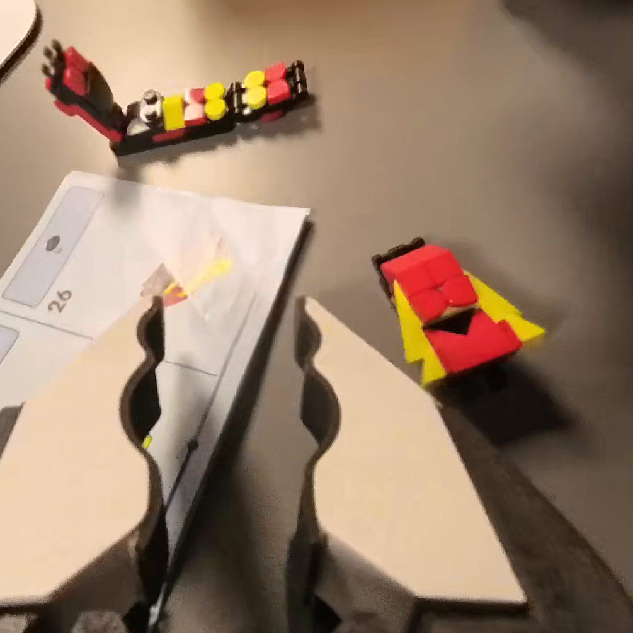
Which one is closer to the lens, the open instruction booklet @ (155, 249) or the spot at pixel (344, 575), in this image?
The spot at pixel (344, 575).

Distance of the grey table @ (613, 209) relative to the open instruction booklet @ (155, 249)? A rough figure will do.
15 cm.

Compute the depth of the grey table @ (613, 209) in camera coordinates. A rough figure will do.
17 cm.

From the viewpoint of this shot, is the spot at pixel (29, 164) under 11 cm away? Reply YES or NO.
NO.

